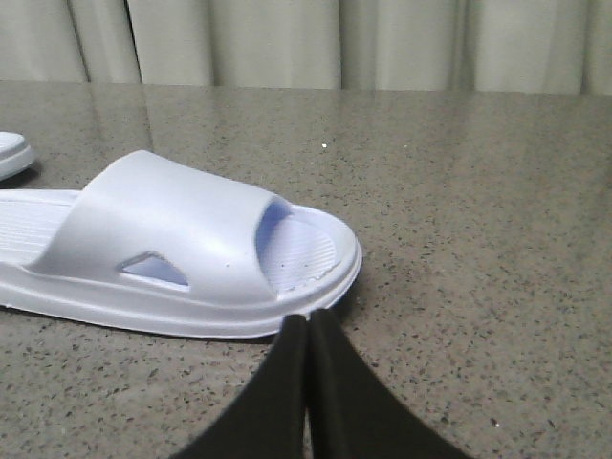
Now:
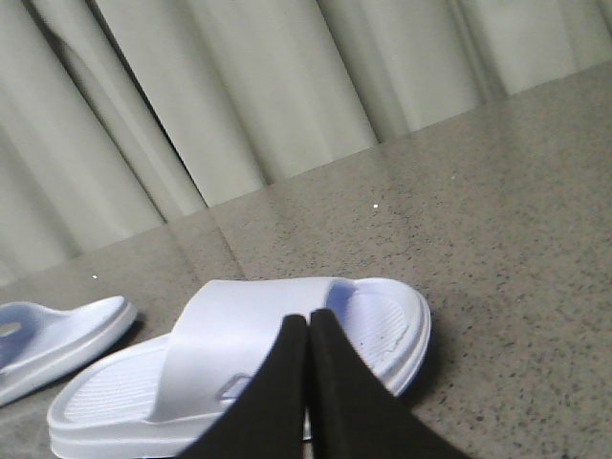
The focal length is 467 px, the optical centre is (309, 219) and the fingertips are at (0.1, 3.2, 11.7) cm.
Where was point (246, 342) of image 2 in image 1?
[171, 224]
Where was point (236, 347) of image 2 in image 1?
[158, 225]
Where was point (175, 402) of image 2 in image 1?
[66, 260]
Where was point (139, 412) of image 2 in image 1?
[16, 257]
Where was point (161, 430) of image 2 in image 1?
[39, 283]
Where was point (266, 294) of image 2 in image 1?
[201, 185]
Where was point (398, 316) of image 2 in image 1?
[328, 251]
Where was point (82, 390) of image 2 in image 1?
out of view
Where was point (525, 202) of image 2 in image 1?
[466, 190]
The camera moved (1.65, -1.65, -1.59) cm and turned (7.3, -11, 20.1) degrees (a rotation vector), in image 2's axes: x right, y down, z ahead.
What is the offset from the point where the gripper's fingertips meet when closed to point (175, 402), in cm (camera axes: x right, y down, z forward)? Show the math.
Same point in image 1: (66, 260)
Lens distortion: small
With the camera's turn undone = (66, 260) rotated by (-7.3, 11, -20.1) degrees = (201, 378)
Disparity in x = 201 - 175 = 26 px
Pixels from centre = 201 - 309 = -108 px
Depth = (focal length * move right - pixels from centre * move ahead) / disparity = (467 * 1.65 - (-108) * (-1.59)) / 26 = (770.55 - 171.72) / 26 = 598.83 / 26 = 23.0 cm
Right of the camera ≈ -6.5 cm
Down from the camera ≈ 8.9 cm
From the fingertips = (right, down, depth) - fingertips = (-6.5, 8.9, 23.0) - (0.1, 3.2, 11.7) = (-6.6, 5.7, 11.3) cm
Would closing now pinch that exact spot? no
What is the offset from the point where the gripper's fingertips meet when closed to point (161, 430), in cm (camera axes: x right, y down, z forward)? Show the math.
Same point in image 1: (39, 283)
Lens distortion: small
With the camera's turn undone = (39, 283) rotated by (-7.3, 11, -20.1) degrees = (185, 407)
Disparity in x = 185 - 161 = 24 px
Pixels from centre = 185 - 309 = -124 px
Depth = (focal length * move right - pixels from centre * move ahead) / disparity = (467 * 1.65 - (-124) * (-1.59)) / 24 = (770.55 - 197.16) / 24 = 573.39 / 24 = 23.9 cm
Right of the camera = (x - centre x) * depth / focal length = (161 - 309) * 23.9 / 467 = -7.6 cm
Down from the camera = (y - centre y) * depth / focal length = (430 - 219) * 23.9 / 467 = 10.8 cm
From the fingertips = (right, down, depth) - fingertips = (-7.6, 10.8, 23.9) - (0.1, 3.2, 11.7) = (-7.7, 7.6, 12.2) cm
Would closing now pinch that exact spot? no
